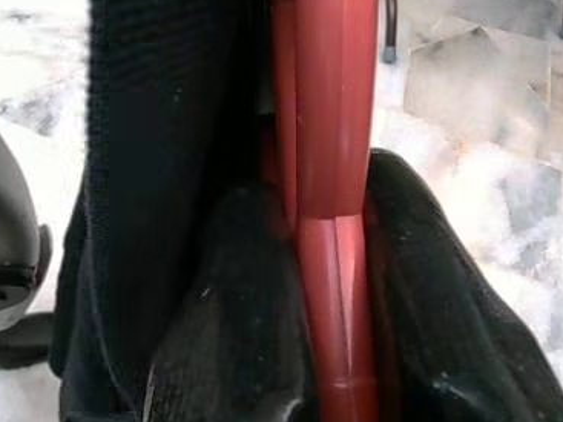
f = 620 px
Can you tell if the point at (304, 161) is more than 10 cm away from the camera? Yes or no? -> no
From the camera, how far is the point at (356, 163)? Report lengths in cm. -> Its depth is about 6.7 cm.
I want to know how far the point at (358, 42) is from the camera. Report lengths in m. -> Its depth is about 0.063 m.
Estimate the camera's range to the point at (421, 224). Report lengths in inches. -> About 2.8 in from the camera.
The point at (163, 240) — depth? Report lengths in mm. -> The depth is 77 mm.
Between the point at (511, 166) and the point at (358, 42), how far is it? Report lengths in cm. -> 119.0 cm
